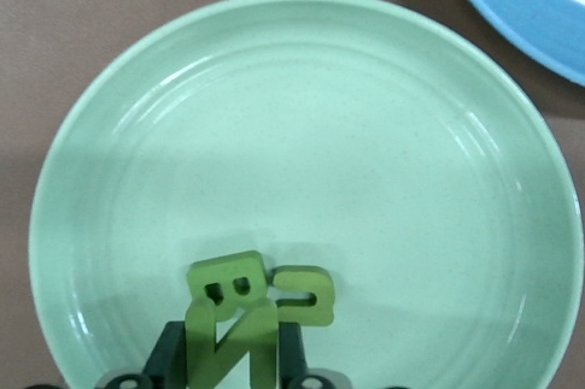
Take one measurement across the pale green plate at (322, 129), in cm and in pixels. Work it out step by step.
Physical size: about 18.8 cm
Edge pixels: (43, 174), (582, 238)
Size in the image = sqrt((582 - 43)^2 + (238 - 174)^2) = 543 px
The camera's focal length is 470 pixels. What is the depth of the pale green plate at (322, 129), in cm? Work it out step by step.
Distance = focal length * physical size / size in the image = 470 * 18.8 / 543 = 16.3 cm
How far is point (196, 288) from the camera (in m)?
0.18
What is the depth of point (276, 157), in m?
0.18
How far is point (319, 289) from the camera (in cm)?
18.3
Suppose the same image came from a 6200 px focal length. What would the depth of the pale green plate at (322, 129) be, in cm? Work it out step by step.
Distance = focal length * physical size / size in the image = 6200 * 18.8 / 543 = 214.7 cm
